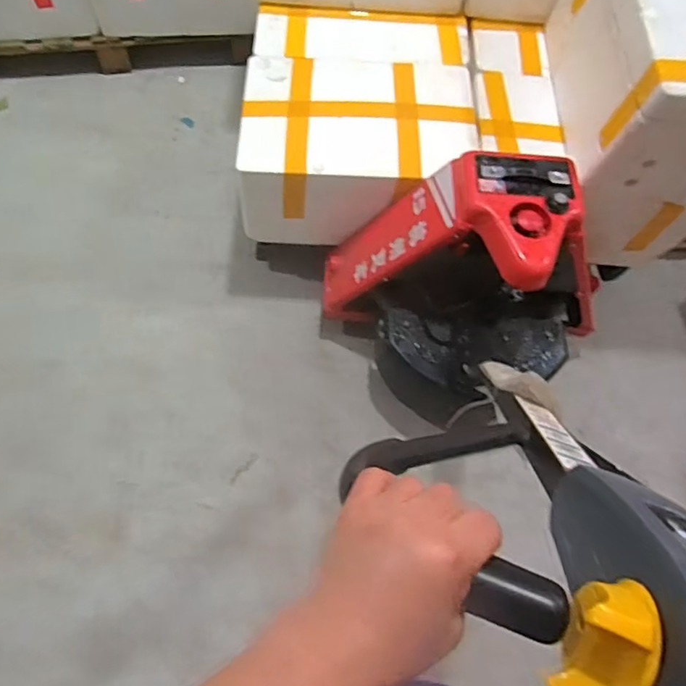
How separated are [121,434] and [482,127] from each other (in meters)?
1.13

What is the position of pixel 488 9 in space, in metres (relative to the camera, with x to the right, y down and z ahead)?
(0.373, -0.866, 1.379)

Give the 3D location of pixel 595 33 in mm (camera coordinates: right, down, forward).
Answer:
(528, -654, 1142)

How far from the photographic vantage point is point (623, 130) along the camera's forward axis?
1.04 meters

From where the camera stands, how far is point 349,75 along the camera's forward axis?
126.6cm

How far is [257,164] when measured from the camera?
115.4 cm

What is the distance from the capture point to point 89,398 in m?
1.32

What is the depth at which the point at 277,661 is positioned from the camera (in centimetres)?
29.9

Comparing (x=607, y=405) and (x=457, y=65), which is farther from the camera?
(x=607, y=405)

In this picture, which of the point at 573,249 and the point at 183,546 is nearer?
the point at 573,249

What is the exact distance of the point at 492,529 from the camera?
0.34m

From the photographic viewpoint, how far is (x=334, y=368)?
58.33 inches

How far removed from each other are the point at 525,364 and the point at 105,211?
3.991 ft

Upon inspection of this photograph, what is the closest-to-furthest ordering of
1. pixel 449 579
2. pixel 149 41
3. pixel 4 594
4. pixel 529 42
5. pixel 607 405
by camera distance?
pixel 449 579, pixel 4 594, pixel 529 42, pixel 607 405, pixel 149 41

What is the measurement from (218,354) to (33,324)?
47.5cm

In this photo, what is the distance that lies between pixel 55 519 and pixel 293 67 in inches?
46.97

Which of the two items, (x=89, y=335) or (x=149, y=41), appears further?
(x=149, y=41)

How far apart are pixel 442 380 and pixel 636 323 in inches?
29.58

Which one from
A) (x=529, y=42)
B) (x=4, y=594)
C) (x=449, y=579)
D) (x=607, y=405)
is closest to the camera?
(x=449, y=579)

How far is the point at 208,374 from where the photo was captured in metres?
1.41

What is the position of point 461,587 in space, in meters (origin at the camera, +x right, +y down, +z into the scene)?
(0.063, 0.131, 0.315)

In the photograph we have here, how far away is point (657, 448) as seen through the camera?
1.50 meters

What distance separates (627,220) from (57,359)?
140.6 centimetres
